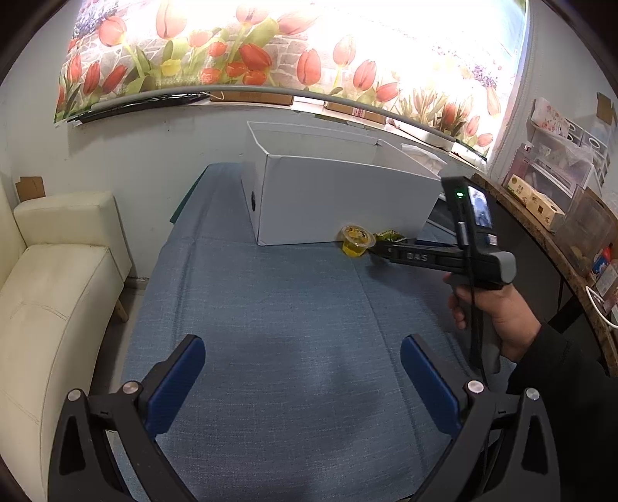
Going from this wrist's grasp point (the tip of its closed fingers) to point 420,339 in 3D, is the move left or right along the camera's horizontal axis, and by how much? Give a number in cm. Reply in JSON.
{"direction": "right", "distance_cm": 5.3}

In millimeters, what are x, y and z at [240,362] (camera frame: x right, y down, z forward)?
(-55, 82, 188)

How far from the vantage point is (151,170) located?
0.542m

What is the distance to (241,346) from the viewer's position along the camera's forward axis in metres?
0.199

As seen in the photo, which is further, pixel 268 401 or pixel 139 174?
pixel 139 174

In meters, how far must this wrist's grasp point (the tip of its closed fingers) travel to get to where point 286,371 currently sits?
0.083

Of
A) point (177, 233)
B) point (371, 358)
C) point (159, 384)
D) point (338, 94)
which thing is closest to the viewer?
point (159, 384)

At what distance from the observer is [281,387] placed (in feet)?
0.588

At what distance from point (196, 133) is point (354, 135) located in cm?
40.1

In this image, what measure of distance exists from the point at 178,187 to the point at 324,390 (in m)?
0.660

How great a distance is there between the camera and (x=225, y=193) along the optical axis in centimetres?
38.2

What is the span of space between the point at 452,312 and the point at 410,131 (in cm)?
71.6

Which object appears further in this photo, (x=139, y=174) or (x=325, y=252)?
(x=139, y=174)

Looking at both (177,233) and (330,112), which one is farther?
(330,112)

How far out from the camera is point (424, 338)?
24.1cm

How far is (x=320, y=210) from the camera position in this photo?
0.288m

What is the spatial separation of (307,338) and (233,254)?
135 millimetres

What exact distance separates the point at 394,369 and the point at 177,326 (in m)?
0.214

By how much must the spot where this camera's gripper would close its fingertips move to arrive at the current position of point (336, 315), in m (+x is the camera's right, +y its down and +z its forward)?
(0.034, 0.016, 0.114)

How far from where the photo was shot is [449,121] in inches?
21.94

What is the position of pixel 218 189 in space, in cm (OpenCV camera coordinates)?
(-15.3, -13.9, 38.9)

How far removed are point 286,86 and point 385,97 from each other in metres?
0.267

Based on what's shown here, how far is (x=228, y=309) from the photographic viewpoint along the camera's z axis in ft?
0.736

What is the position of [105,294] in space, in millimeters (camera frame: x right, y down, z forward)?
(-640, 87, 560)

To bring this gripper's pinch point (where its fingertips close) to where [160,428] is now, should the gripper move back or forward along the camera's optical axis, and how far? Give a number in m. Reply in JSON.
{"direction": "back", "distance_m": 0.073}

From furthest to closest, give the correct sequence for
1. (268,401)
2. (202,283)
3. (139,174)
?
(139,174) > (202,283) > (268,401)

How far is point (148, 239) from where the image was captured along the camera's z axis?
70.6 centimetres
